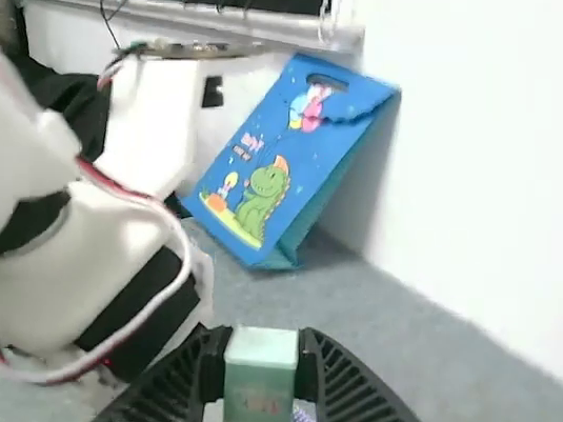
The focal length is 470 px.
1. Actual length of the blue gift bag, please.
284 millimeters
